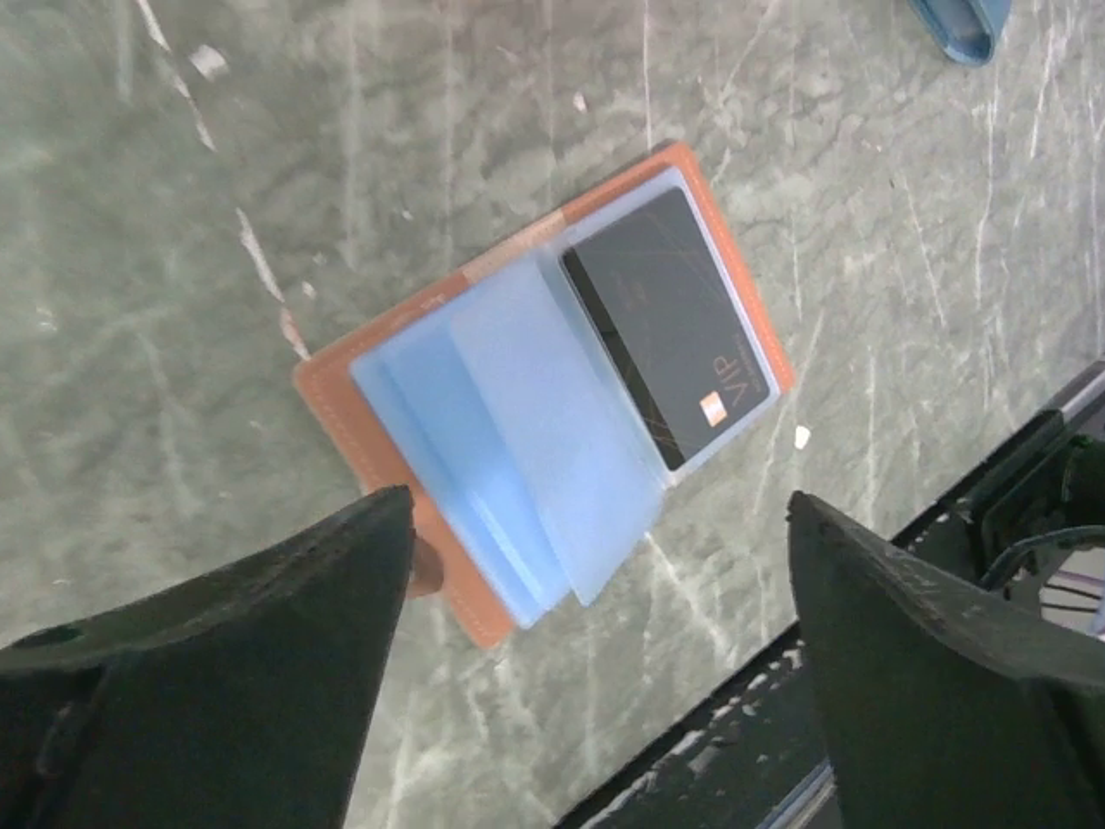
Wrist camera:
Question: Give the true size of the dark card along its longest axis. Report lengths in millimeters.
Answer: 84 mm

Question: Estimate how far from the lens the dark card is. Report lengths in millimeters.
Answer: 253 mm

